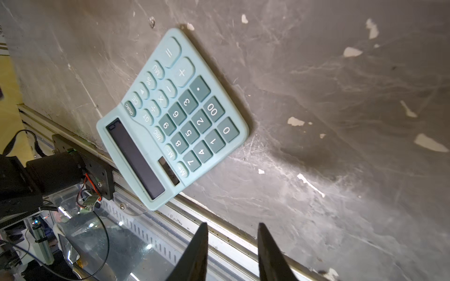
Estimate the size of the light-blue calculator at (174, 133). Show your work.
Physical size ≈ 12.2 cm
Edge pixels: (134, 80), (204, 173)
Size in the image = √((204 − 134)² + (173 − 80)²) = 116 px
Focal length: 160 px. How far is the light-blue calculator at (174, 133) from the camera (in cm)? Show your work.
Distance = focal length × physical size / size in the image = 160 × 12.2 / 116 = 16.8 cm
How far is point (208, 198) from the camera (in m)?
0.197
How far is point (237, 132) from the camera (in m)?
0.141
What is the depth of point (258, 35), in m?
0.127
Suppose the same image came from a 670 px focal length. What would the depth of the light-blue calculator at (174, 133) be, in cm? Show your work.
Distance = focal length × physical size / size in the image = 670 × 12.2 / 116 = 70.5 cm
